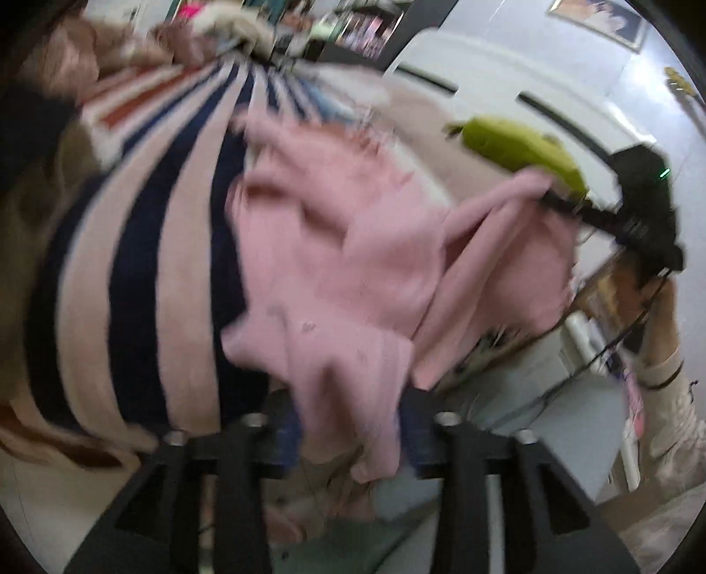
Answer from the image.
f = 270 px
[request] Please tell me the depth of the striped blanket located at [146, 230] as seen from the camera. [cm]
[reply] 14.2 centimetres.
